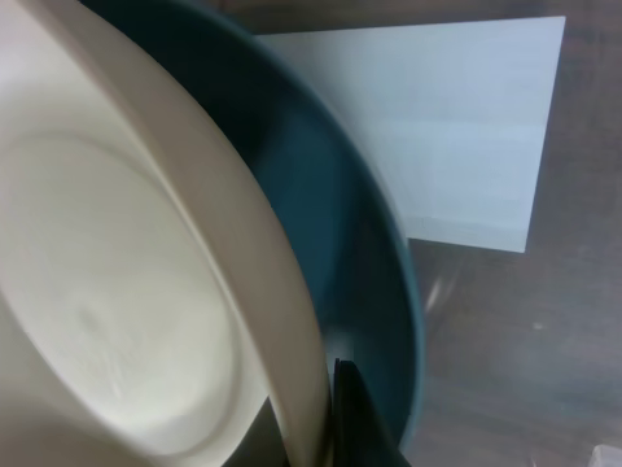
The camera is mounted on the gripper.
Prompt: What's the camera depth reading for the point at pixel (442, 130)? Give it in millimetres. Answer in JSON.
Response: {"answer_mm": 141}

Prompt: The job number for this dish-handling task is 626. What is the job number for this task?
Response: 626

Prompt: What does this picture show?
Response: A close view of a cream dish held by a dark gripper over a dark blue dish, with a blank white sheet beside them on a dark brown surface.

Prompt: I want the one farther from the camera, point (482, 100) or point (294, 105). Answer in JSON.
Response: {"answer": "point (294, 105)"}

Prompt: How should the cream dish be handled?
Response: Grip the rim gently and keep it steady.

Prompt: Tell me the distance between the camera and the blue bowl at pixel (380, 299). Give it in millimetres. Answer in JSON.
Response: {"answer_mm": 172}

